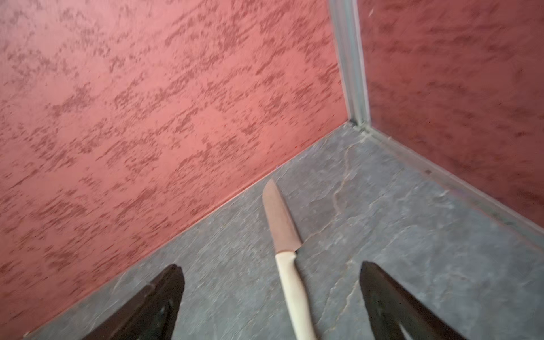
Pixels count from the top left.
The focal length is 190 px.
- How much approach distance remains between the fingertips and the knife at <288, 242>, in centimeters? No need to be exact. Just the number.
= 19
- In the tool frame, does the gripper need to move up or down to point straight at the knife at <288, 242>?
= down
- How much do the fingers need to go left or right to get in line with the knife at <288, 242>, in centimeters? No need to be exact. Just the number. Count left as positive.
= -3
